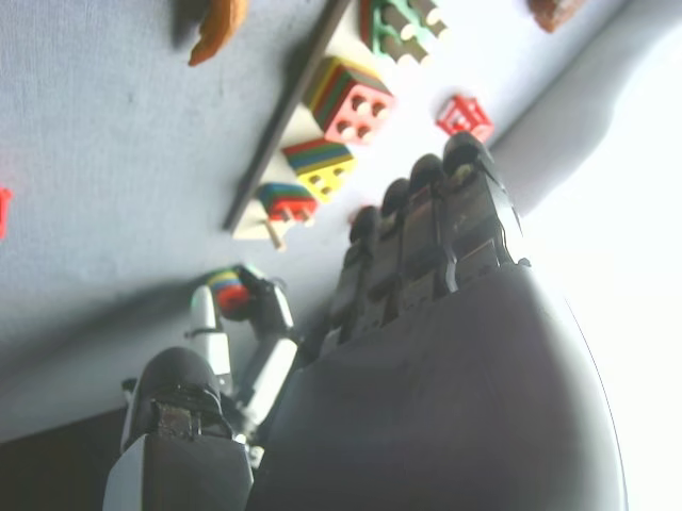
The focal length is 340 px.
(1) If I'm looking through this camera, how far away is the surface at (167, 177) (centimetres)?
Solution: 24.3 centimetres
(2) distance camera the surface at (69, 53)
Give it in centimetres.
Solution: 15.6 centimetres
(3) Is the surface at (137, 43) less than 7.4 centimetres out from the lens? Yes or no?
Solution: no
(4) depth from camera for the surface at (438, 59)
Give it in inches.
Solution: 10.4 inches
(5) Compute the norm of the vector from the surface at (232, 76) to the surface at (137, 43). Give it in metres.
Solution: 0.049 metres
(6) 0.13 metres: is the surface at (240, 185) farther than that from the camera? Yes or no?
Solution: yes
